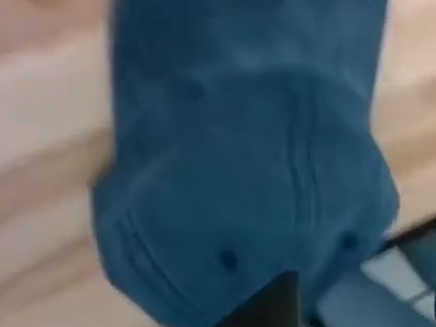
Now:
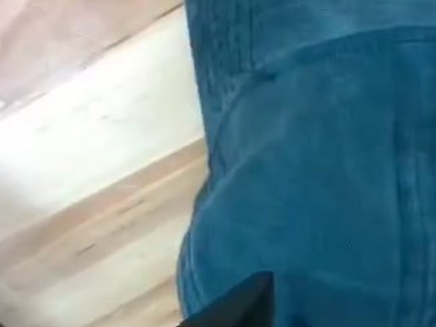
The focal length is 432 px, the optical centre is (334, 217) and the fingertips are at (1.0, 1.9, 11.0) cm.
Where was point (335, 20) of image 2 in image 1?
[248, 62]
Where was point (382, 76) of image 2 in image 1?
[278, 98]
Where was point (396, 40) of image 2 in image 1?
[290, 79]
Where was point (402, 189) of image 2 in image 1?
[293, 168]
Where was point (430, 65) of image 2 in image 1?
[308, 95]
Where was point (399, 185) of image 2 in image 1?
[291, 165]
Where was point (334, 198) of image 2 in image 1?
[253, 172]
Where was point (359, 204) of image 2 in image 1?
[271, 176]
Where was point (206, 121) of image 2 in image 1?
[119, 115]
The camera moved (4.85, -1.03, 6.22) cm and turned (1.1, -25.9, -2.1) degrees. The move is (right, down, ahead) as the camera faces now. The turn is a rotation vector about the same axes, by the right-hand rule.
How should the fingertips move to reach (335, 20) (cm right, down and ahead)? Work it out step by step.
In image 1: (248, 62)
Lens distortion: small
Without the rotation = (248, 62) rotated by (-1.1, 25.9, 2.1) degrees = (453, 70)
Shift in x = 453 − 335 = 118 px
Pixels from centre = 453 − 334 = 119 px
Depth = (focal length × move right − pixels from centre × move ahead) ÷ shift = (432 × 4.85 − 119 × 6.22) ÷ 118 = (2095.2 − 740.18) ÷ 118 = 1355.02 ÷ 118 = 11.5 cm
Right of the camera = (x − centre x) × depth ÷ focal length = (335 − 334) × 11.5 ÷ 432 = 0.0 cm
Down from the camera = (y − centre y) × depth ÷ focal length = (20 − 217) × 11.5 ÷ 432 = -5.2 cm
From the fingertips = (right, down, depth) − fingertips = (0.0, -5.2, 11.5) − (1.0, 1.9, 11.0) = (-1.0, -7.1, 0.5) cm
If I closed now, would that point be between the fingertips? no
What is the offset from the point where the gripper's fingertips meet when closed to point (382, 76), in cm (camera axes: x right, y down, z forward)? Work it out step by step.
In image 1: (278, 98)
Lens distortion: small
Without the rotation = (278, 98) rotated by (-1.1, 25.9, 2.1) degrees = (483, 103)
Shift in x = 483 − 382 = 101 px
Pixels from centre = 483 − 334 = 149 px
Depth = (focal length × move right − pixels from centre × move ahead) ÷ shift = (432 × 4.85 − 149 × 6.22) ÷ 101 = (2095.2 − 926.78) ÷ 101 = 1168.42 ÷ 101 = 11.6 cm
Right of the camera = (x − centre x) × depth ÷ focal length = (382 − 334) × 11.6 ÷ 432 = 1.3 cm
Down from the camera = (y − centre y) × depth ÷ focal length = (76 − 217) × 11.6 ÷ 432 = -3.8 cm
From the fingertips = (right, down, depth) − fingertips = (1.3, -3.8, 11.6) − (1.0, 1.9, 11.0) = (0.3, -5.7, 0.6) cm
If I closed now, would that point be between the fingertips? no
